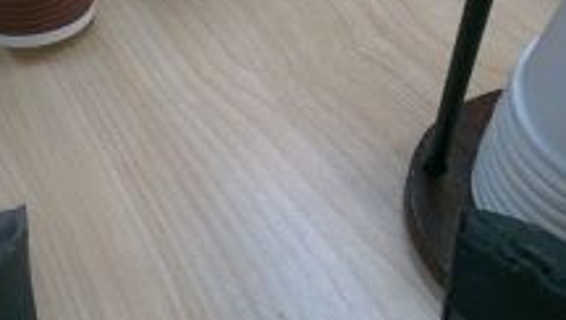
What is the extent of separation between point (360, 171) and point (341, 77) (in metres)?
0.053

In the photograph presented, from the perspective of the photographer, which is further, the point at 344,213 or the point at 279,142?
the point at 279,142

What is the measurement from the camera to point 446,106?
0.618 feet

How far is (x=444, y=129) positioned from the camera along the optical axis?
0.644ft

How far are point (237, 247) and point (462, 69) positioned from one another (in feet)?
0.311

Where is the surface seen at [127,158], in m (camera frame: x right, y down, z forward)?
(-0.067, -0.001, 0.236)

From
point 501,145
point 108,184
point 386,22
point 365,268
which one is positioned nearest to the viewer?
point 501,145

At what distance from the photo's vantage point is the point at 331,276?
20.2 cm

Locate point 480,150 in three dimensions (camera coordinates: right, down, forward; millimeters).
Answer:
(65, -2, 204)

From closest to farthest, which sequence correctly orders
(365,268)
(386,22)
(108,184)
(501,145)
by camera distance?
(501,145) < (365,268) < (108,184) < (386,22)

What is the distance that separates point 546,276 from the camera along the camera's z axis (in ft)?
0.263

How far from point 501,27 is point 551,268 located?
0.729 ft

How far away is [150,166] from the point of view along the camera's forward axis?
9.18 inches

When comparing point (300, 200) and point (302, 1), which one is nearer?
point (300, 200)

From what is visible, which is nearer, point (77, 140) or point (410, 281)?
point (410, 281)

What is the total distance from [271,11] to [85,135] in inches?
4.44

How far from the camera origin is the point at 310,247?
0.209 meters

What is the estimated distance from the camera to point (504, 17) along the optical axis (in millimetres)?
286

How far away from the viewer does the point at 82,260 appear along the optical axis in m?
0.205

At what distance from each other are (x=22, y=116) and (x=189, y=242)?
0.109 m

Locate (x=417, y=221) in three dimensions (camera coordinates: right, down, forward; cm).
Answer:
(4.5, 2.2, 20.5)

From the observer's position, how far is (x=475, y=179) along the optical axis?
0.206 meters

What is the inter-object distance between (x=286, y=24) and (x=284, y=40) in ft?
0.037
